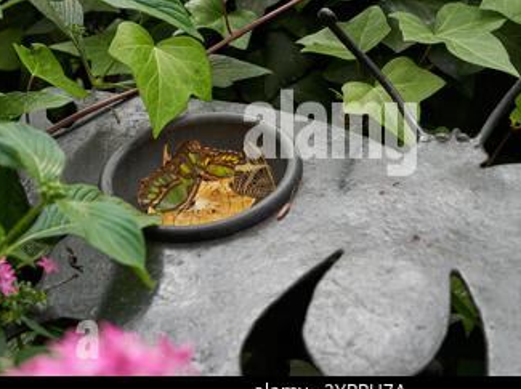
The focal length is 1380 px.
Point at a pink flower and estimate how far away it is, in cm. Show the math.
Pixel: (108, 357)
Edges: (7, 373), (191, 354)
Size in pixels = √((191 − 7)² + (373 − 354)²) = 185 px
Real size ≈ 8.1 cm
Depth = focal length × real size / size in pixels = 1380 × 8.1 / 185 = 60.4 cm
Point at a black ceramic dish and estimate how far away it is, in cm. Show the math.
Pixel: (207, 135)
Edges: (103, 170), (302, 170)
Size in pixels = 302 − 103 = 199 px
Real size ≈ 11.6 cm
Depth = focal length × real size / size in pixels = 1380 × 11.6 / 199 = 80.4 cm
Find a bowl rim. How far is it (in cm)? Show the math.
Pixel: (225, 223)
Edges: (100, 180), (298, 181)
Size in pixels = √((298 − 100)² + (181 − 180)²) = 198 px
Real size ≈ 10.8 cm
Depth = focal length × real size / size in pixels = 1380 × 10.8 / 198 = 75.3 cm
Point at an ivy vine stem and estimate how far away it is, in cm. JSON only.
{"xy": [220, 44], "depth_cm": 92.8}
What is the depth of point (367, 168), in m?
0.79
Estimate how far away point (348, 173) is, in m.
0.79
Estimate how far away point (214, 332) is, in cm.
68.5
